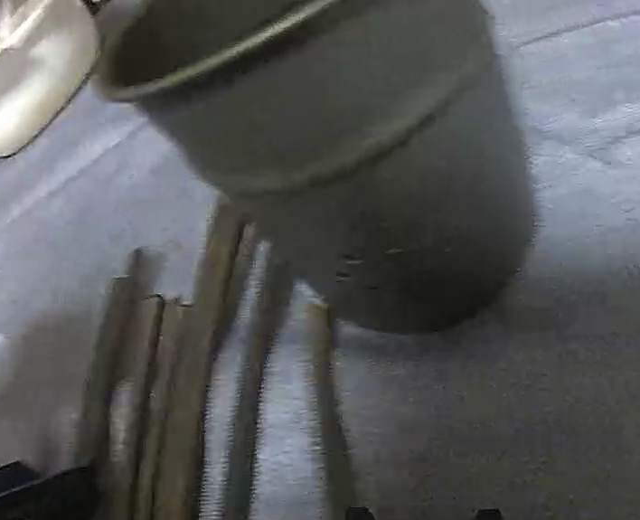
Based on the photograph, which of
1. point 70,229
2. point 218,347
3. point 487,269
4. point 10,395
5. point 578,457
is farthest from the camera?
point 70,229

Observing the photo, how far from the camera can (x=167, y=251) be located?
0.230m

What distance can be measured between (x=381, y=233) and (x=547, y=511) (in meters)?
0.074

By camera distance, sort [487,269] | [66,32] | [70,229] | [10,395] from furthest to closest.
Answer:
[66,32], [70,229], [10,395], [487,269]

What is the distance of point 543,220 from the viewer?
6.04 inches

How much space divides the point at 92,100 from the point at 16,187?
0.085 meters

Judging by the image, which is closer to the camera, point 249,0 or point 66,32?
point 249,0

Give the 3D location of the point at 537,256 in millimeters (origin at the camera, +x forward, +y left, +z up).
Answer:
(148, -60, 2)

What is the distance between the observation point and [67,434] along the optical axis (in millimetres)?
206

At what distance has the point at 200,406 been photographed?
17.1cm

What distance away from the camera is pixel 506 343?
13.8cm

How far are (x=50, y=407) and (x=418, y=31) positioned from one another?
21.4 centimetres

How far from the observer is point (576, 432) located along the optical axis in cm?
11.7

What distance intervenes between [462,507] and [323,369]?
0.191 feet

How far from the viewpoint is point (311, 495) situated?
0.141 m

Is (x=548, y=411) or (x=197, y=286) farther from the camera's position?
(x=197, y=286)

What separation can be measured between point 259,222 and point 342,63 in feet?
0.151

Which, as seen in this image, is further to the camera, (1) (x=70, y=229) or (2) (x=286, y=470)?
(1) (x=70, y=229)

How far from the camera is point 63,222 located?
0.985ft

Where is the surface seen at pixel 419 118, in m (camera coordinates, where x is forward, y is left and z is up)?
(0.099, -0.017, 0.026)

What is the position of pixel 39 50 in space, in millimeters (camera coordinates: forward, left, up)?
(381, 225, 175)

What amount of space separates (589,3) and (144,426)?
242 mm

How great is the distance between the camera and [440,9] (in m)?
0.089
